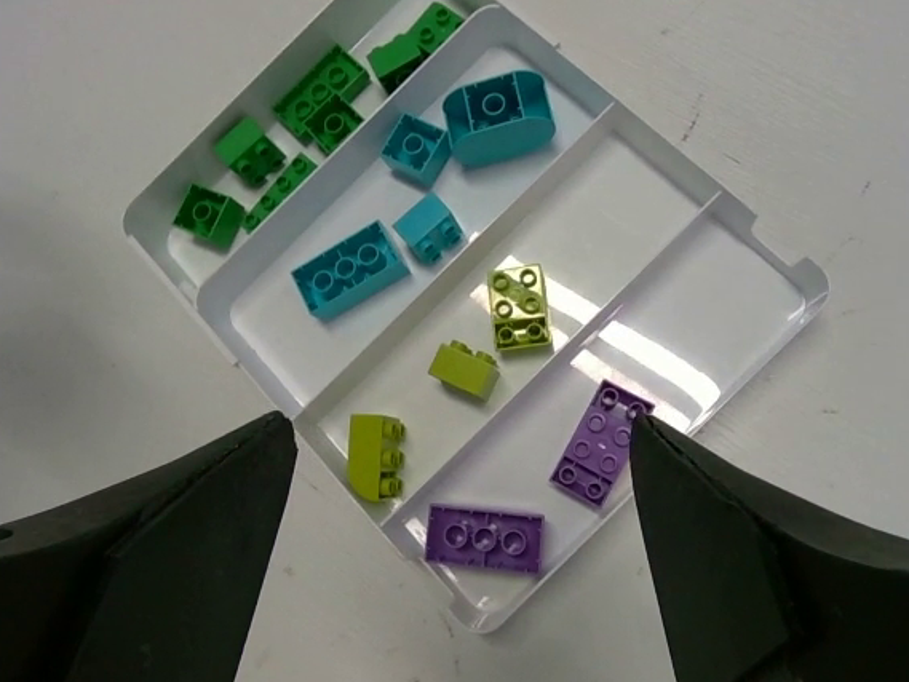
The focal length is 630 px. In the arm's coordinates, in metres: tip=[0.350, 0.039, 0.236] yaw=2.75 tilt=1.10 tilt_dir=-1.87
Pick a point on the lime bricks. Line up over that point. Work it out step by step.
Lime bricks: pixel (521, 307)
Going straight down, the gripper lands at: (538, 466)
Offset right in the picture: about -0.007 m
Offset up in the picture: about 0.089 m
Picture right, in the arm's axes = (cos(yaw), sin(yaw)) = (cos(2.75), sin(2.75)) = (-0.924, 0.382)
Picture up, in the arm's axes = (-sin(yaw), cos(yaw)) = (-0.382, -0.924)
Move = offset right * picture right + offset up * picture up = -0.007 * (-0.924, 0.382) + 0.089 * (-0.382, -0.924) = (-0.028, -0.085) m
New position = tip + move = (0.350, 0.039) + (-0.028, -0.085) = (0.322, -0.046) m
Length of the move = sqrt((-0.028)^2 + (-0.085)^2) = 0.089 m
Lined up before the move (within 0.02 m)? 0.089 >= 0.02, so no
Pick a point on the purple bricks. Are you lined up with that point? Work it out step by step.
Purple bricks: pixel (484, 537)
Going straight down, the gripper lands at: (538, 466)
Offset right in the picture: about -0.028 m
Offset up in the picture: about -0.039 m
Picture right, in the arm's axes = (cos(yaw), sin(yaw)) = (cos(2.75), sin(2.75)) = (-0.924, 0.382)
Picture up, in the arm's axes = (-sin(yaw), cos(yaw)) = (-0.382, -0.924)
Move = offset right * picture right + offset up * picture up = -0.028 * (-0.924, 0.382) + (-0.039) * (-0.382, -0.924) = (0.041, 0.025) m
New position = tip + move = (0.350, 0.039) + (0.041, 0.025) = (0.391, 0.064) m
Length of the move = sqrt(0.041^2 + 0.025^2) = 0.048 m
Lined up (within 0.02 m)? 0.048 >= 0.02, so no
